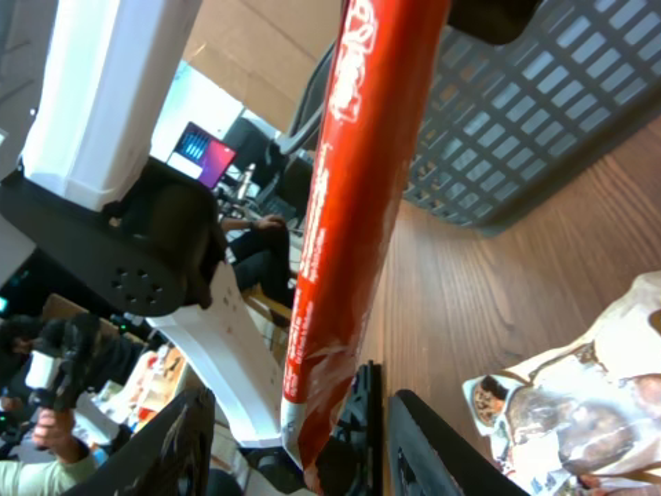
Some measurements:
lateral move to align with the snack packet located at (x=614, y=414): 215 mm to the right
the snack packet located at (x=614, y=414) depth: 307 mm
Wrist image vertical direction from the gripper axis for the snack packet located at (x=614, y=414): Down
